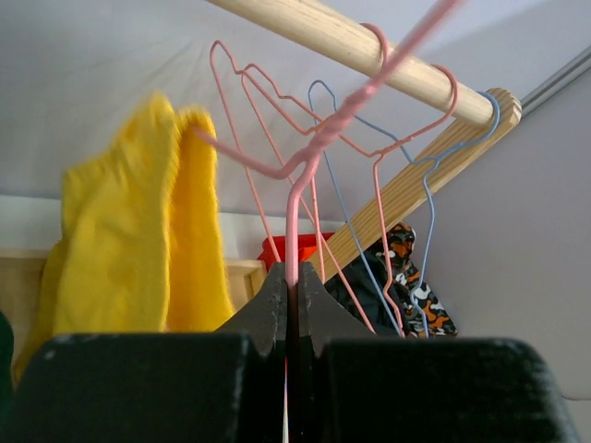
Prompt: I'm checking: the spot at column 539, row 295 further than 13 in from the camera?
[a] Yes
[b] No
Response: a

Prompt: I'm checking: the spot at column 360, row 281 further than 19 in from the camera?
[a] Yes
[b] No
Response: a

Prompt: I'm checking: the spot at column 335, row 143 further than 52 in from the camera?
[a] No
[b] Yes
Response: a

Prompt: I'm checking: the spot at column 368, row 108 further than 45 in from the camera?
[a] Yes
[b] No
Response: b

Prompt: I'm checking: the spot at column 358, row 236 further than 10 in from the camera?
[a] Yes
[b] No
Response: a

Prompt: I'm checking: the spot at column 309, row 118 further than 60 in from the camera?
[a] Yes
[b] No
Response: b

